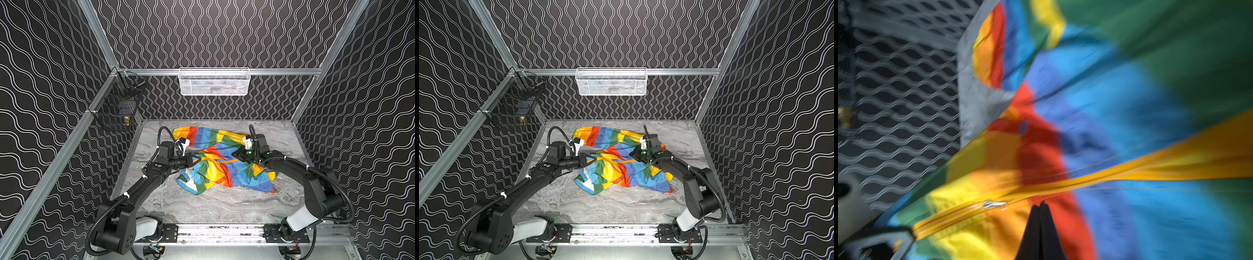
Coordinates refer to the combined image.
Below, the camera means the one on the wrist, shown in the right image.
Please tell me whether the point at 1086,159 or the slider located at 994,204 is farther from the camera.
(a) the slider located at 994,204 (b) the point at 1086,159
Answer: (a) the slider located at 994,204
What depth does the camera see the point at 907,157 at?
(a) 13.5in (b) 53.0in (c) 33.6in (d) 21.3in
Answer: (d) 21.3in
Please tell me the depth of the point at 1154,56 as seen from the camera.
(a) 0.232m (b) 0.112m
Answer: (b) 0.112m
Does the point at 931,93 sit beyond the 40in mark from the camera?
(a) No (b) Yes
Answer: (a) No
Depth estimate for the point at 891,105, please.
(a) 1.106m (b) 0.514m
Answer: (b) 0.514m
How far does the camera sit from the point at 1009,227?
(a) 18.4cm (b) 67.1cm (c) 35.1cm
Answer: (a) 18.4cm
